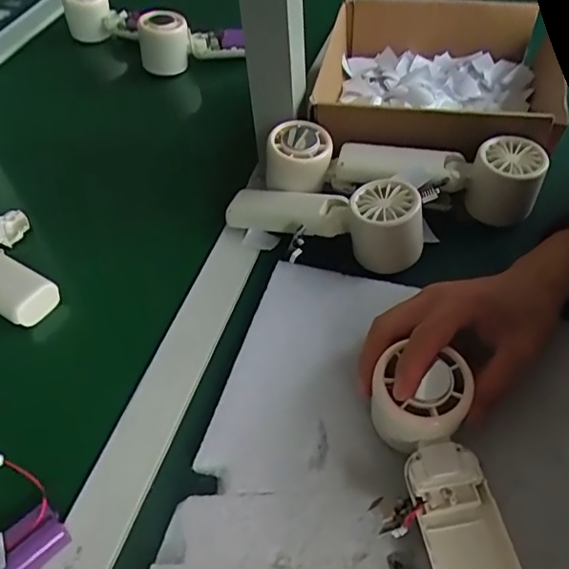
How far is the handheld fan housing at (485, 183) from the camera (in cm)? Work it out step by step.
Opposite edges: (335, 177), (545, 177)
Actual span ~ 17.7 cm
Apparent span = 545 - 335 = 210 px
Focal length ~ 550 px
Depth = focal length * actual span / apparent span = 550 * 17.7 / 210 = 46.4 cm
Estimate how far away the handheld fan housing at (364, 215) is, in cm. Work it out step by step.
Opposite edges: (225, 223), (422, 223)
Actual span ~ 16.0 cm
Apparent span = 422 - 225 = 197 px
Depth = focal length * actual span / apparent span = 550 * 16.0 / 197 = 44.7 cm
